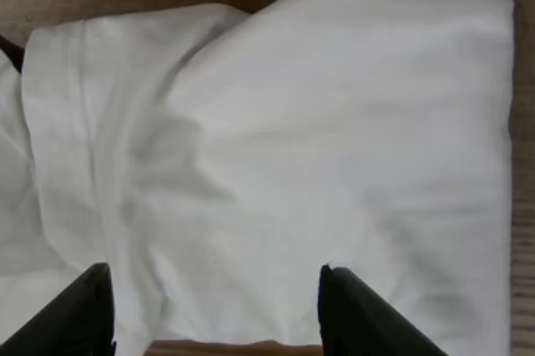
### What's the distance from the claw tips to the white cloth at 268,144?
10.0 cm

